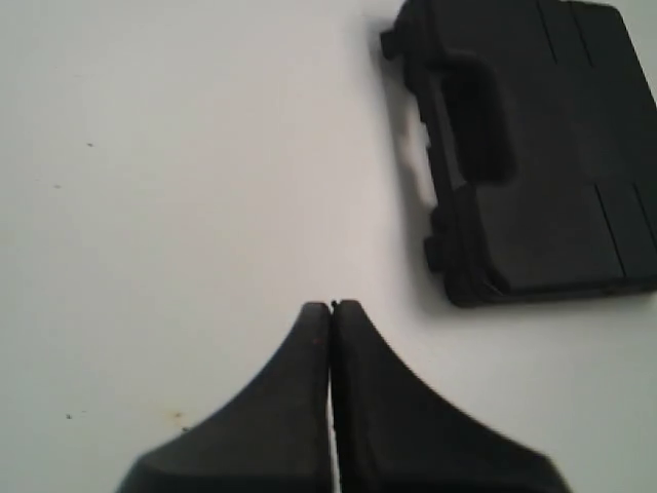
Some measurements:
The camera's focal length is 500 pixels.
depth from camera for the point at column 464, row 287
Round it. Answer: about 0.34 m
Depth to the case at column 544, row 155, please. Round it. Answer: about 0.37 m
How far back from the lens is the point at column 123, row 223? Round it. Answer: about 0.32 m
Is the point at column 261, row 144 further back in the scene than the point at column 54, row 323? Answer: yes
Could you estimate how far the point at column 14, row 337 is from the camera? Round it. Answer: about 0.28 m
